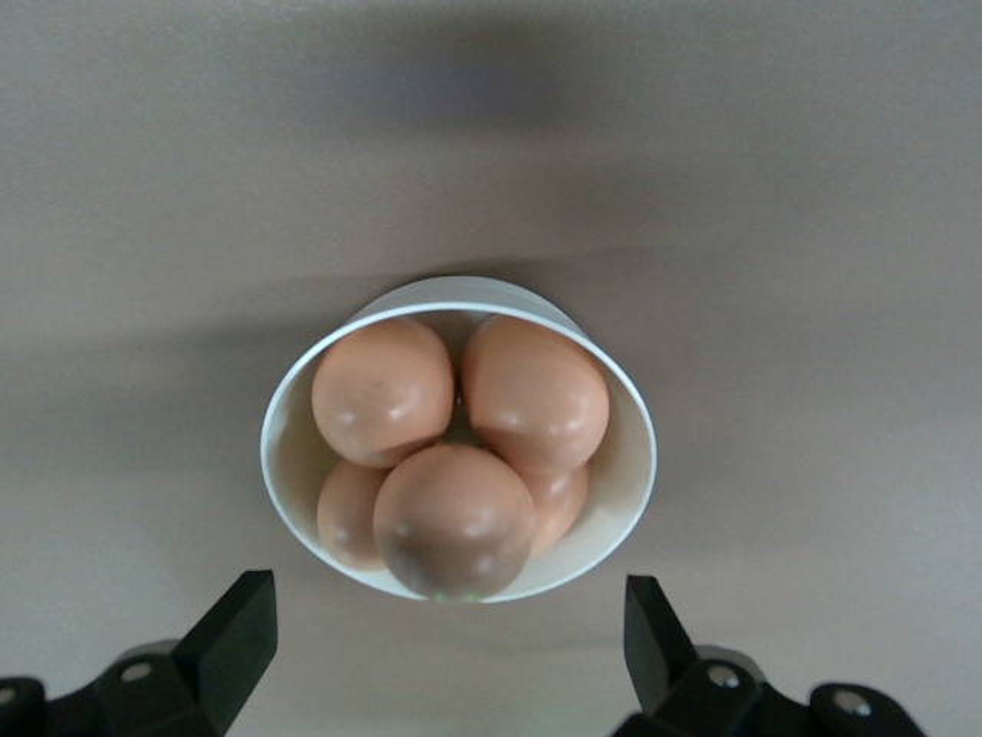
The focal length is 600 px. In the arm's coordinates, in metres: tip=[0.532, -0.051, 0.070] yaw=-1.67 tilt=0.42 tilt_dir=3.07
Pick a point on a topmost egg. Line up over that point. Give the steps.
Topmost egg: pixel (454, 519)
Spot straight below the gripper: (455, 586)
Error right in the picture: about 0.001 m
Error up in the picture: about 0.020 m
Picture right, in the arm's axes = (cos(yaw), sin(yaw)) = (cos(-1.67), sin(-1.67)) = (-0.099, -0.995)
Picture up, in the arm's axes = (-sin(yaw), cos(yaw)) = (0.995, -0.099)
Move = error right * picture right + error up * picture up = 0.001 * (-0.099, -0.995) + 0.020 * (0.995, -0.099) = (0.020, -0.003) m
Goal = tip + move = (0.532, -0.051) + (0.020, -0.003) = (0.552, -0.054) m
Distance to move = sqrt(0.020^2 + (-0.003)^2) = 0.02022 m
Lined up before the move (within 0.02 m)? 0.02022 >= 0.02, so no
